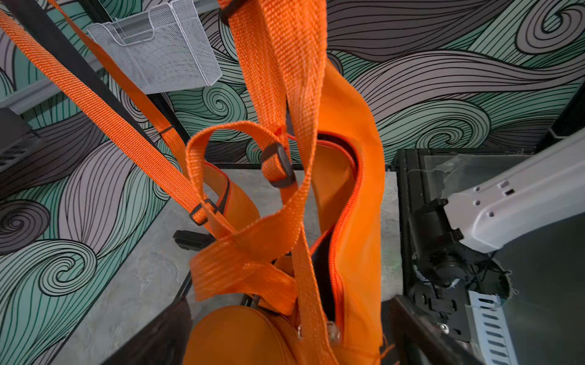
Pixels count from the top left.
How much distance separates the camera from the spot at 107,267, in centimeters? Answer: Depth: 58.5 cm.
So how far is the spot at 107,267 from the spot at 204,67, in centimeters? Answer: About 58.6 cm apart.
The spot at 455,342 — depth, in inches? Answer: The camera is 2.5 in from the spot at 455,342.
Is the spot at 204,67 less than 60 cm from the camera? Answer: Yep
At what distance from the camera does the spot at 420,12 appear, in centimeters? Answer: 37.0 cm.
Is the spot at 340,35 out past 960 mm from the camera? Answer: Nope
